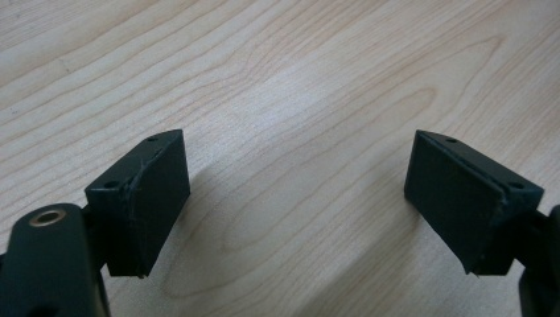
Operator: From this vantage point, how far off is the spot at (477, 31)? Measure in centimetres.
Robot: 14.0 centimetres
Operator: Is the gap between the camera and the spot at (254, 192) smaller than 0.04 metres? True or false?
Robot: false
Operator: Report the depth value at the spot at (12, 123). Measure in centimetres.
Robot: 11.4 centimetres
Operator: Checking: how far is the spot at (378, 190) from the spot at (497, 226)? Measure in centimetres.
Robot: 4.8 centimetres
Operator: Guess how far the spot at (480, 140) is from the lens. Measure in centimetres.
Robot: 11.6 centimetres
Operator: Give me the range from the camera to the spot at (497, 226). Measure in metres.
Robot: 0.061 metres
